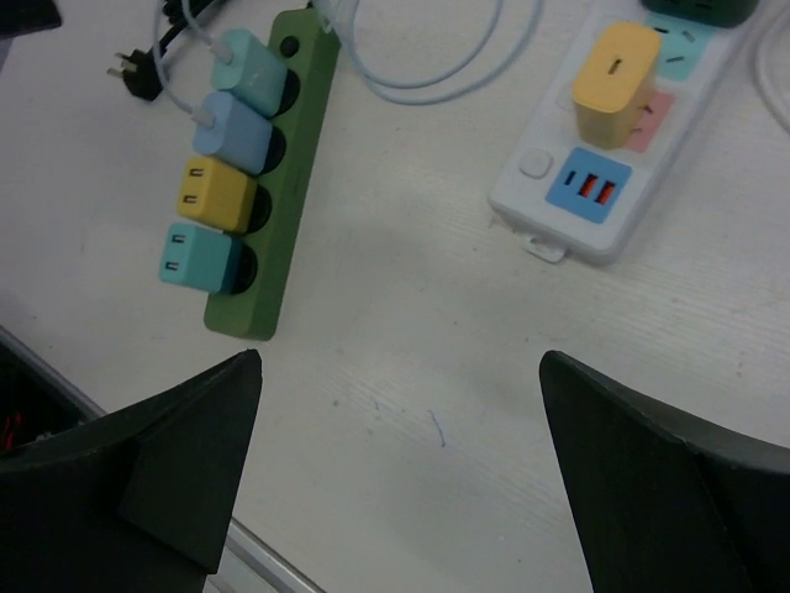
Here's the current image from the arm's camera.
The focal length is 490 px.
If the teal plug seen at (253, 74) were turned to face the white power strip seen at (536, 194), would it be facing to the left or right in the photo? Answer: right
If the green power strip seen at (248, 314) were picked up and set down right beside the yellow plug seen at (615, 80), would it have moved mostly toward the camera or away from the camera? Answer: toward the camera
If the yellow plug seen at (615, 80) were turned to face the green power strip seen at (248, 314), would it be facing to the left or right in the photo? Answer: left
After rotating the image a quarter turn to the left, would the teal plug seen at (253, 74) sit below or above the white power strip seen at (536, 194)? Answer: below
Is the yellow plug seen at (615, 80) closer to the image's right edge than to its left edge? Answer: yes
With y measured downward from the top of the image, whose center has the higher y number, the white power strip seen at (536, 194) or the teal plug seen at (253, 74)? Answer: the white power strip
